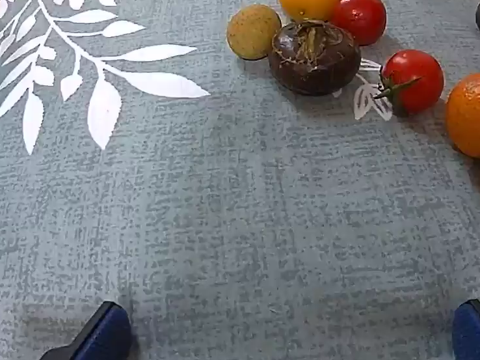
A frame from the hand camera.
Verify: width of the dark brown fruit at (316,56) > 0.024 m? yes
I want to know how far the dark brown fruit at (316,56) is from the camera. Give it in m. 0.158 m
